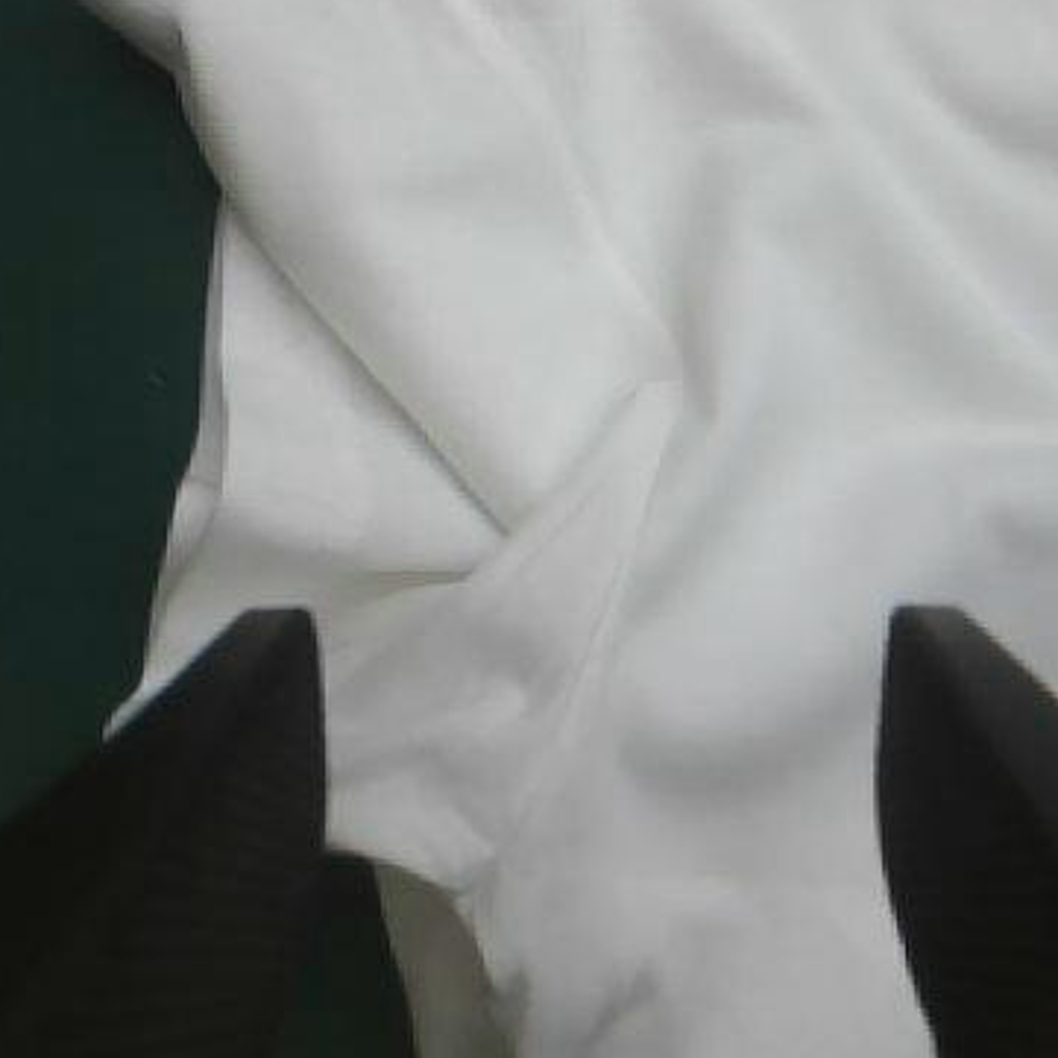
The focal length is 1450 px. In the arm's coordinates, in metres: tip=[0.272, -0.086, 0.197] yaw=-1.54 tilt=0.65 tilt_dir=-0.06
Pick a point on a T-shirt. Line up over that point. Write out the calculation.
T-shirt: at (907, 142)
Going straight down, the gripper lands at: (574, 729)
Offset right in the picture ≈ 0.064 m
Offset up in the picture ≈ 0.102 m
Picture right, in the arm's axes = (cos(yaw), sin(yaw)) = (cos(-1.54), sin(-1.54)) = (0.031, -1.000)
Picture up, in the arm's axes = (-sin(yaw), cos(yaw)) = (1.000, 0.031)
Move = offset right × picture right + offset up × picture up = 0.064 × (0.031, -1.000) + 0.102 × (1.000, 0.031) = (0.104, -0.061) m
Goal = tip + move = (0.272, -0.086) + (0.104, -0.061) = (0.376, -0.147) m
Distance to move = √(0.104² + (-0.061)²) = 0.121 m
Lined up already (within 0.02 m)? 0.121 ≥ 0.02, so no
